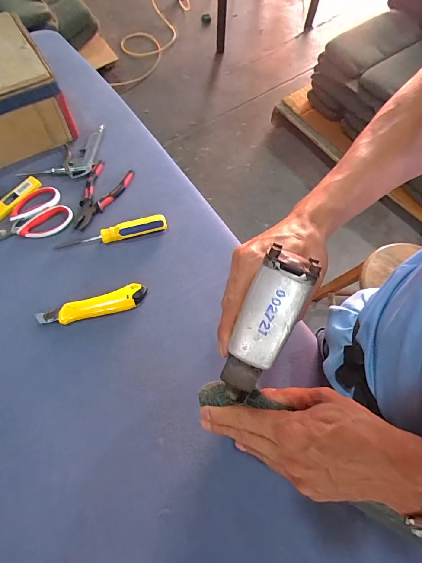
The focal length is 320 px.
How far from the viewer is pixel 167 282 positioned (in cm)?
54.0

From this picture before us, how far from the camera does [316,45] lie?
210.2 centimetres

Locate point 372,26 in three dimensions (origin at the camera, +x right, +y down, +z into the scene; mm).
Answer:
(670, -1056, 1336)

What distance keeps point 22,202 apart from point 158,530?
0.565 meters

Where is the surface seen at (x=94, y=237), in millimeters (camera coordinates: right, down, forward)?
(-202, -76, 560)

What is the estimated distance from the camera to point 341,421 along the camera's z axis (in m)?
0.245

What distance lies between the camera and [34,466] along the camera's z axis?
0.437 m

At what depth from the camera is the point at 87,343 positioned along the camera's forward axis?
49.7 centimetres

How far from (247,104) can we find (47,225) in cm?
158.6

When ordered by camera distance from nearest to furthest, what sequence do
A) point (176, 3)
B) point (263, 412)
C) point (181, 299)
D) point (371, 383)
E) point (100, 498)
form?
point (263, 412) < point (371, 383) < point (100, 498) < point (181, 299) < point (176, 3)

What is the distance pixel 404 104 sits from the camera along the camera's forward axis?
0.307m

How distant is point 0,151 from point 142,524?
669mm

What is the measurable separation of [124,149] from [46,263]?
0.913ft

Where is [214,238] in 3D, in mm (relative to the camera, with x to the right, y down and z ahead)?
(7, -77, 586)

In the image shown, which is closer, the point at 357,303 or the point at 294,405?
the point at 294,405

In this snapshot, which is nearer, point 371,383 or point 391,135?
point 391,135

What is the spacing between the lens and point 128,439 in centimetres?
44.8

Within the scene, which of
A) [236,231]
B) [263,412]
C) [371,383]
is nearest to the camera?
[263,412]

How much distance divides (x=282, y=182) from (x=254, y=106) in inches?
21.69

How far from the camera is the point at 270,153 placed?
64.77 inches

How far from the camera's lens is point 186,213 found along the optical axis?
1.983 feet

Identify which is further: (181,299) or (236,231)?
(236,231)

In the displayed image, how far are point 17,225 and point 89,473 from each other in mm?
424
